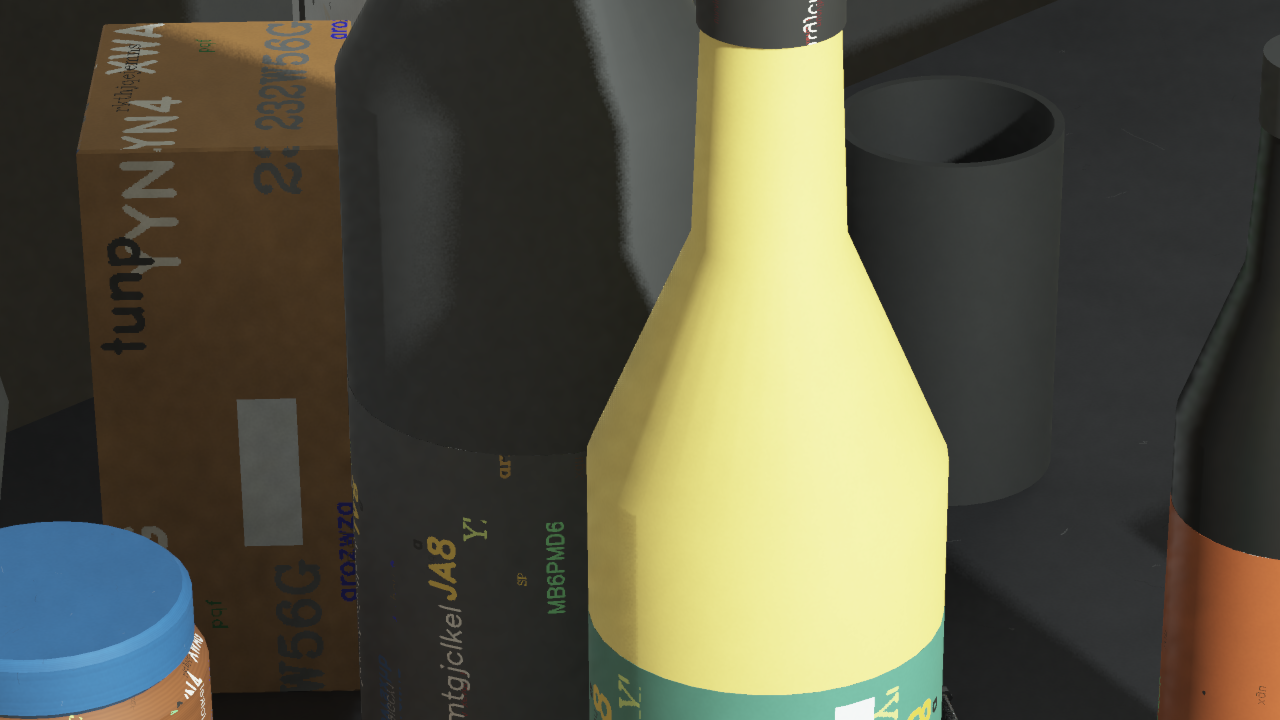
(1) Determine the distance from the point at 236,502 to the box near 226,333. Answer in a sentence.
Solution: The distance is about 5.1 cm.
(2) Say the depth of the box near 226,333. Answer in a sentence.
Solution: It's about 110.4 cm away.
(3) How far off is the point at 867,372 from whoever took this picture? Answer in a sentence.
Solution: Its depth is about 85.6 cm.
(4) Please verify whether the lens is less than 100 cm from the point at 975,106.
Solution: No.
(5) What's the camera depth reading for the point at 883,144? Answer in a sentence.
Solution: It's roughly 125.7 cm from the lens.
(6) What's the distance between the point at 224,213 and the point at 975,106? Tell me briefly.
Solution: Best guess: 27.0 cm.
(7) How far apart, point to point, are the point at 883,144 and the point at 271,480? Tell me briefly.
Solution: Around 23.7 cm, point to point.
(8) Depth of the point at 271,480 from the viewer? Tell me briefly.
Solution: Roughly 112.4 cm.
